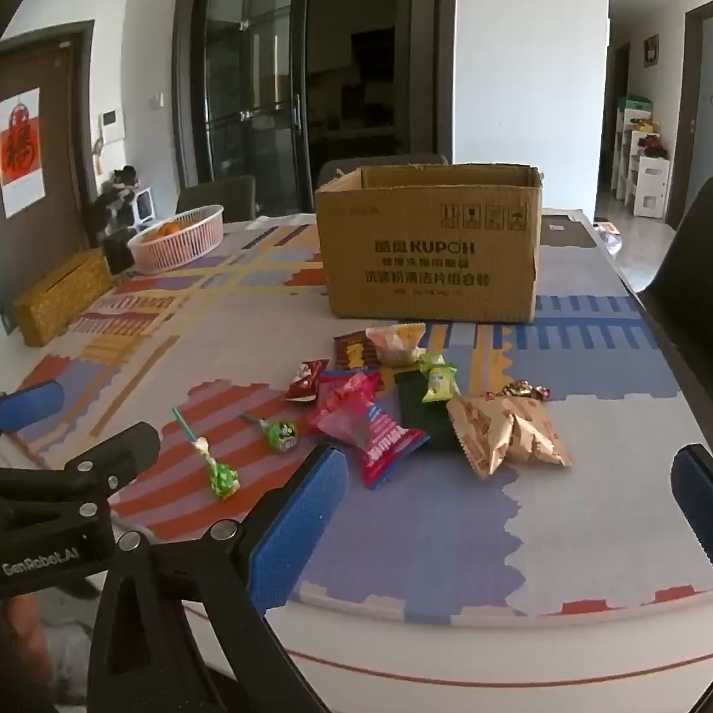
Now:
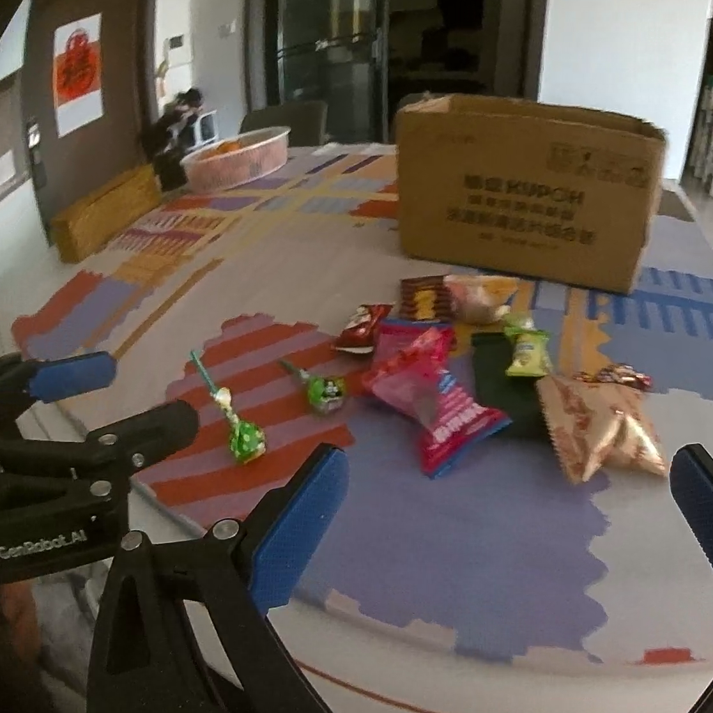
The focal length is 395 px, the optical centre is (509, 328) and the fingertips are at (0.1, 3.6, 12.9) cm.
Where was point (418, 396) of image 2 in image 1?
[354, 426]
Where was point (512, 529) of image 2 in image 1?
[440, 519]
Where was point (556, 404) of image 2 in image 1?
[462, 418]
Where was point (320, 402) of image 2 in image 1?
[279, 442]
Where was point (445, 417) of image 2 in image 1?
[376, 439]
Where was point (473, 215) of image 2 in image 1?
[387, 275]
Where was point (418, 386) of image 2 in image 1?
[352, 418]
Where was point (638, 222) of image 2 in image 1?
[525, 259]
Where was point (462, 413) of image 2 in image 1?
[389, 434]
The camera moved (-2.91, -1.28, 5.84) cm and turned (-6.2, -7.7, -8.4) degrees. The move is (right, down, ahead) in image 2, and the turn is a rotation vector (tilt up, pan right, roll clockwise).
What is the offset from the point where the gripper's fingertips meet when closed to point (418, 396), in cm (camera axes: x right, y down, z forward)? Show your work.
Match in image 1: (354, 426)
Lens distortion: too large to triangulate
Estimated depth ≈ 21.2 cm
Right of the camera = (x - centre x) · depth / focal length = (418 - 509) · 21.2 / 395 = -4.9 cm
Down from the camera = (y - centre y) · depth / focal length = (396 - 328) · 21.2 / 395 = 3.6 cm
Offset = (right, down, depth) - fingertips = (-4.9, 3.6, 21.2) - (0.1, 3.6, 12.9) = (-5.0, 0.0, 8.3) cm
Is that point where the fingertips would close? no
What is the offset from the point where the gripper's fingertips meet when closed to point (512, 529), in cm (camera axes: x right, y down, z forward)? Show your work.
Match in image 1: (440, 519)
Lens distortion: significant, but it mostly cancels in the depth
With the camera's turn undone = (440, 519) rotated by (6.2, 7.7, 8.4) degrees = (473, 458)
Shift in y = 458 - 529 = -71 px
Pixels from centre = 458 - 328 = 130 px
Depth = (focal length · move down - pixels from centre · move ahead) / shift = (395 · (-1.28) - 130 · 5.84) / (-71) = (-505.6 - 759.2) / (-71) = -1264.8 / (-71) = 17.8 cm
Right of the camera ≈ 0.1 cm
Down from the camera ≈ 10.0 cm
Offset = (right, down, depth) - fingertips = (0.1, 10.0, 17.8) - (0.1, 3.6, 12.9) = (0.0, 6.4, 4.9) cm
Is that point where the fingertips would close? no
